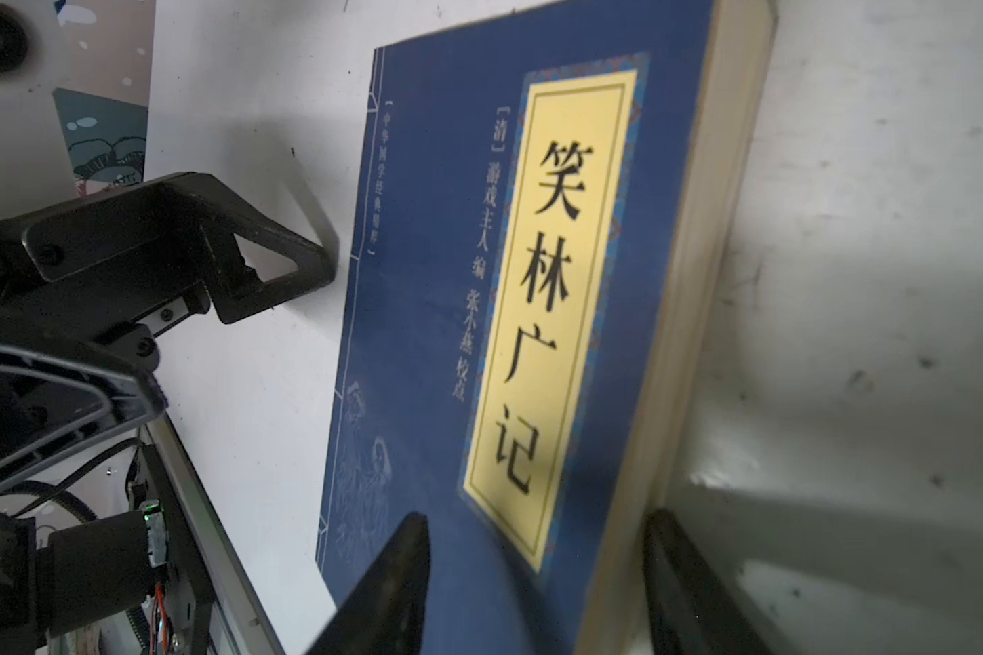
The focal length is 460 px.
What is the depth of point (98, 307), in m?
0.185
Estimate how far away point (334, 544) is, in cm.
17.0
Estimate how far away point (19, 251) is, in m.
0.158
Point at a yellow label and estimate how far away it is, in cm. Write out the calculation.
Location: (578, 112)
Endpoints: (507, 535), (583, 77)
Span in the image = sqrt((583 - 507)^2 + (535 - 77)^2) = 464 px
Real span: about 9.3 cm
Depth = focal length * real span / span in the image = 460 * 9.3 / 464 = 9.2 cm
